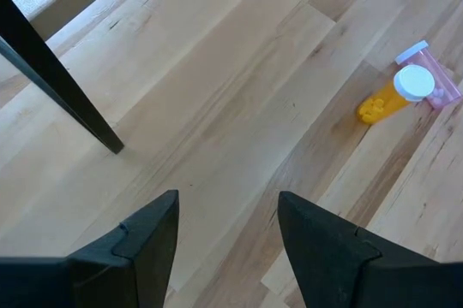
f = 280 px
TCP aim correction toward the orange-yellow bottle near 411,85 (meters): right by 0.139 and up by 0.035
TCP aim correction toward the pink bottle near 417,56 (meters): right by 0.188 and up by 0.056
fingertip approach offset of the pink bottle near 417,56 (meters): 0.183
